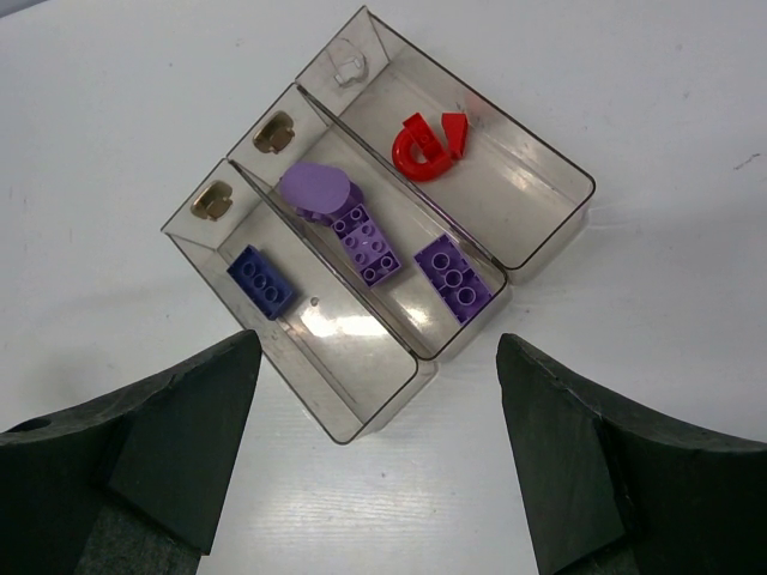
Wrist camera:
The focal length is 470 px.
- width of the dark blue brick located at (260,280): 3 cm
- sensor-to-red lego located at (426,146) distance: 37 cm
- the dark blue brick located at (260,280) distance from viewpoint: 40 cm
